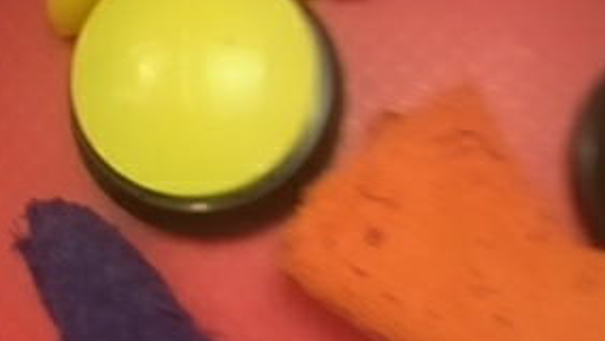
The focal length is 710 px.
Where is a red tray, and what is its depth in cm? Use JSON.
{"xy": [531, 9], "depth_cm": 23.1}
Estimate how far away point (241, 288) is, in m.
0.223
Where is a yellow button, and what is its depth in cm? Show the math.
Pixel: (194, 75)
Endpoints: (71, 77), (320, 77)
Size in pixels = 320 - 71 = 249 px
Physical size ≈ 7.2 cm
Depth = focal length * physical size / size in pixels = 710 * 7.2 / 249 = 20.5 cm
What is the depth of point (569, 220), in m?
0.225
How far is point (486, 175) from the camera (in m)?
0.200
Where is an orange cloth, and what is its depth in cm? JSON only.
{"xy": [427, 239], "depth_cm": 18.9}
